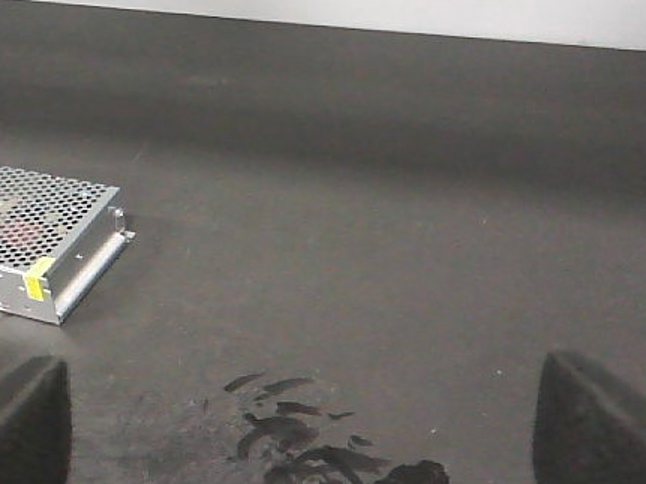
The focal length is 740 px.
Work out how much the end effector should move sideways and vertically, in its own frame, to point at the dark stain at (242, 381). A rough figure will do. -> 3 centimetres left, 17 centimetres down
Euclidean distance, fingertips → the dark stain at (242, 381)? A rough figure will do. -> 31 centimetres
